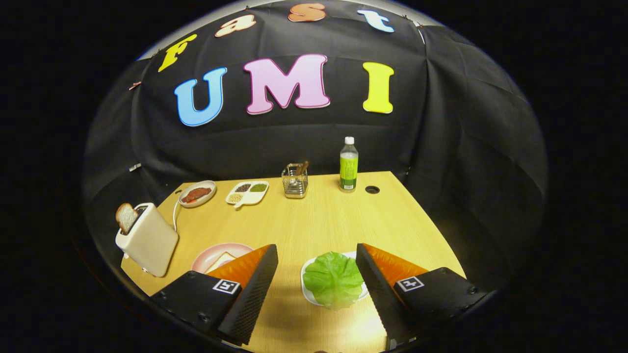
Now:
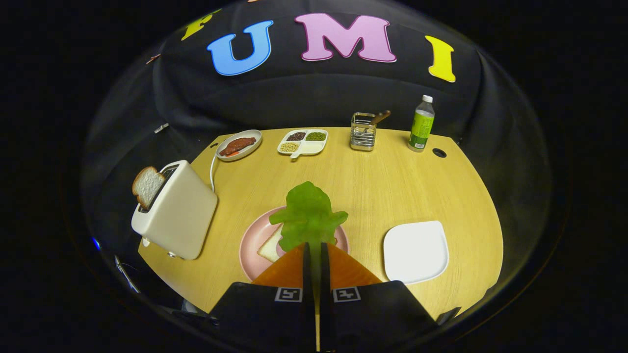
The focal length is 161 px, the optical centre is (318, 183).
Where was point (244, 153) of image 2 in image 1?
[200, 202]
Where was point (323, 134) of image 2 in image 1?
[265, 185]
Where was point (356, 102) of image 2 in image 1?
[295, 151]
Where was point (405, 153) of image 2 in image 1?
[335, 195]
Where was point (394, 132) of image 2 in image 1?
[329, 176]
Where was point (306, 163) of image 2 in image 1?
[247, 212]
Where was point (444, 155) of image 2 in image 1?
[378, 191]
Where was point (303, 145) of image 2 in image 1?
[246, 196]
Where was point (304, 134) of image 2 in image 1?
[249, 186]
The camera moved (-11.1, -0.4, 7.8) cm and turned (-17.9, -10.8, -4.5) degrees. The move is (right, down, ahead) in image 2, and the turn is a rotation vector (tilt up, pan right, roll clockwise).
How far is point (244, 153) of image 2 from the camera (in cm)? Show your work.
Match in image 1: (200, 202)
Lens distortion: too large to triangulate
Estimated depth: about 52.3 cm
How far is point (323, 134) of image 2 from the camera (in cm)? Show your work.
Match in image 1: (265, 185)
Lens distortion: too large to triangulate
Estimated depth: about 54.2 cm
